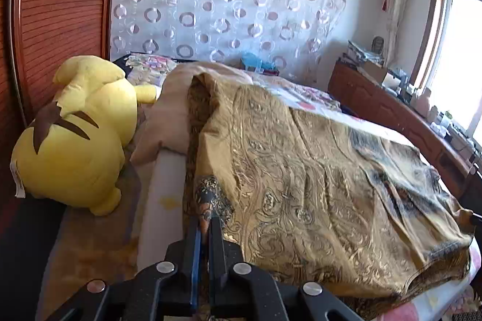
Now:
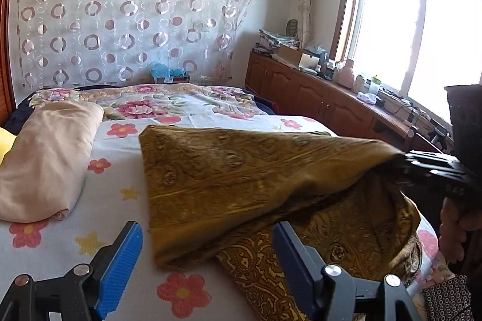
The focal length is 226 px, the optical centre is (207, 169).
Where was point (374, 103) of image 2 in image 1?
[443, 136]
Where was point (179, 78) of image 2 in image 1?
[268, 71]
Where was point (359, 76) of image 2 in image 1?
[434, 107]
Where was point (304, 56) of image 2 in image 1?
[388, 75]
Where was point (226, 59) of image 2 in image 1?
[313, 62]
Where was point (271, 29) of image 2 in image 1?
[358, 42]
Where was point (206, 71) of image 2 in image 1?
[294, 70]
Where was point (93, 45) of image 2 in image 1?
[188, 22]
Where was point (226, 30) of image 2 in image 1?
[318, 35]
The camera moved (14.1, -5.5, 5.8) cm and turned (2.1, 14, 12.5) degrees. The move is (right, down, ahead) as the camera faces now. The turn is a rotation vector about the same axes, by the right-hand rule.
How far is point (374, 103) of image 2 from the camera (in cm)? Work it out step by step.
Match in image 1: (443, 136)
Lens distortion: too large to triangulate
Estimated depth ≈ 116.0 cm
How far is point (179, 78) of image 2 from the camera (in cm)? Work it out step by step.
Match in image 1: (268, 71)
Lens distortion: too large to triangulate
Estimated depth ≈ 180.1 cm
